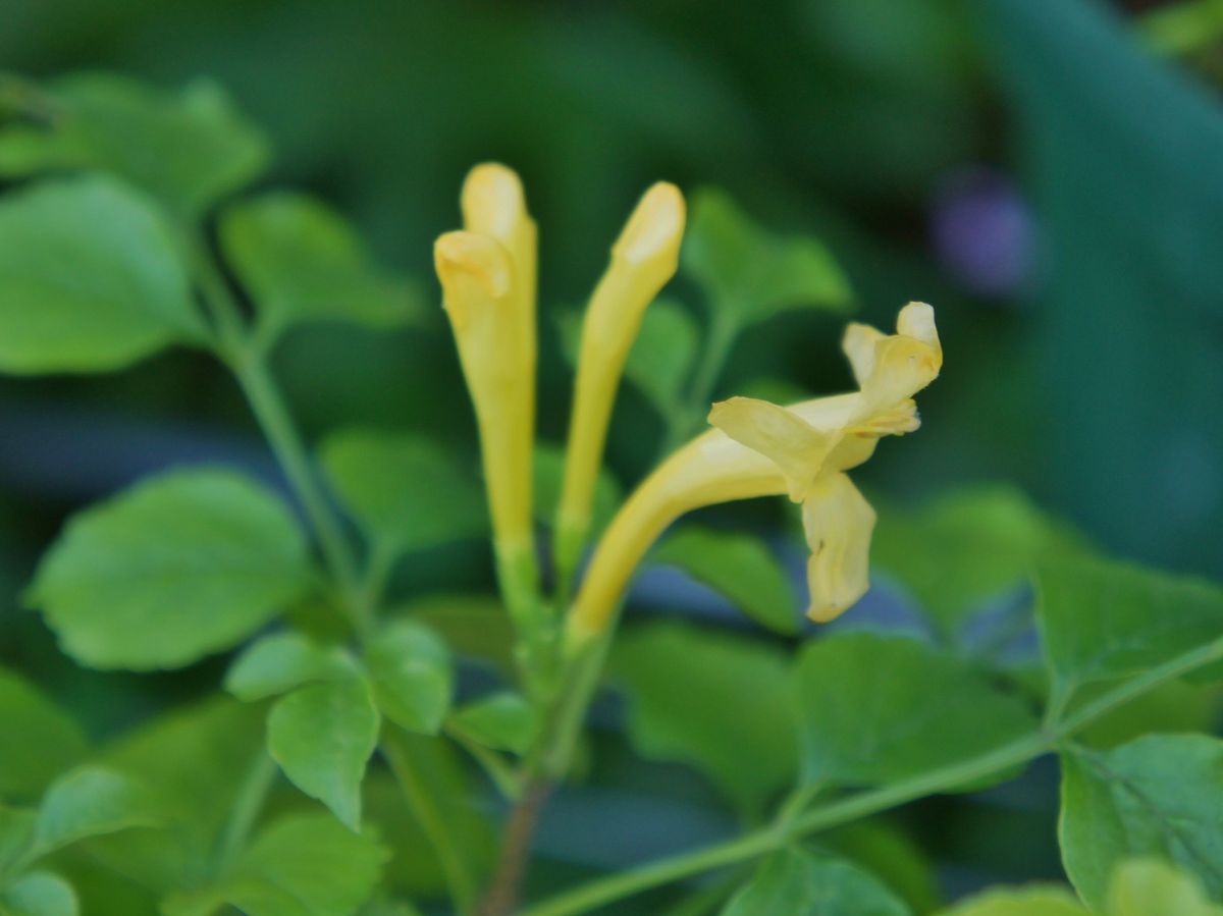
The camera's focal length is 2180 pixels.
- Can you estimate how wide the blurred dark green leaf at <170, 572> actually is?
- approx. 0.021 meters
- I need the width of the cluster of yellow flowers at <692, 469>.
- approx. 0.046 meters
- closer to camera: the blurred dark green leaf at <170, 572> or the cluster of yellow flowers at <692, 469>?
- the cluster of yellow flowers
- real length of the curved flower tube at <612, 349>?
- approx. 0.040 meters
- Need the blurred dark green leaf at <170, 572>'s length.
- approx. 0.030 meters
